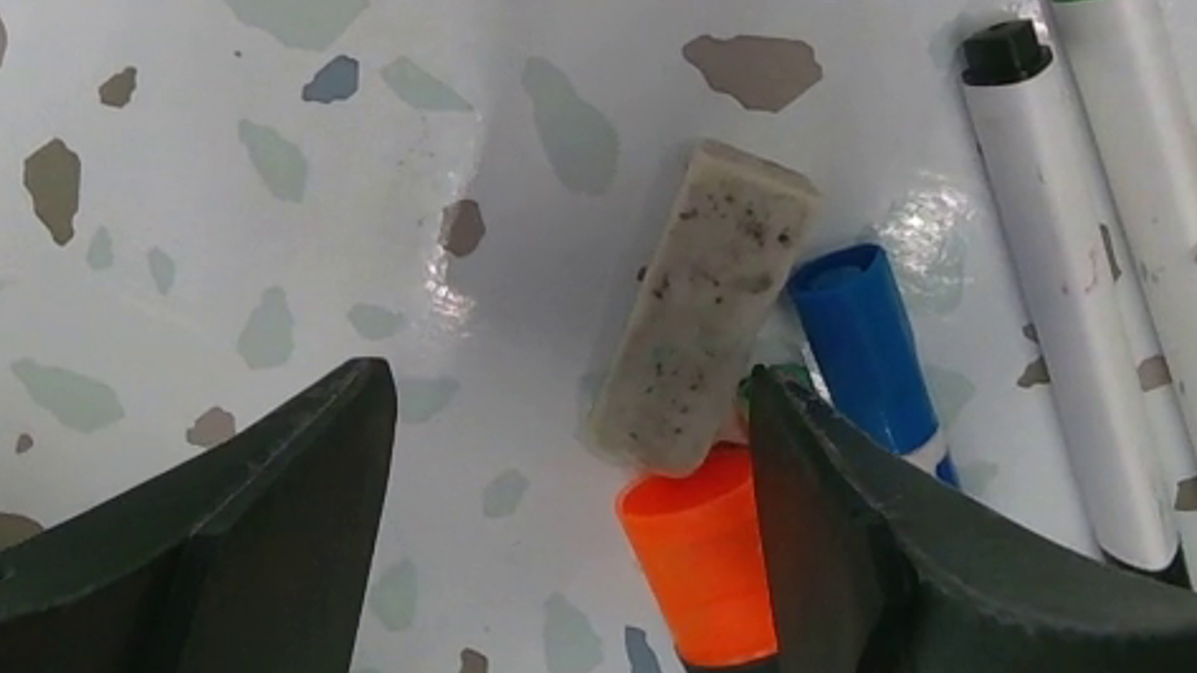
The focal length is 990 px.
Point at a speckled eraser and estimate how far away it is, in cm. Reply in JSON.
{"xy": [745, 211], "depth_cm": 14.8}
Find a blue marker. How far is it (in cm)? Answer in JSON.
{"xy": [846, 292], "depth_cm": 14.8}
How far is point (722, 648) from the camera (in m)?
0.168
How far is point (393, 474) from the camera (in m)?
0.184
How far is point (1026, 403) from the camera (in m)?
0.166
